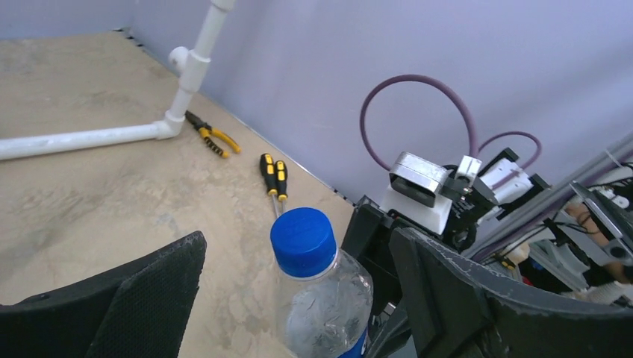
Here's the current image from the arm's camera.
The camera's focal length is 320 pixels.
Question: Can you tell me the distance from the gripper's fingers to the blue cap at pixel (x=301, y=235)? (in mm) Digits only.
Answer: 3

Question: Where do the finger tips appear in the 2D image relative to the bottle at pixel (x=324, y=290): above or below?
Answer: Above.

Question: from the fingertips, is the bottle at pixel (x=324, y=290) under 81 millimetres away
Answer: Yes.

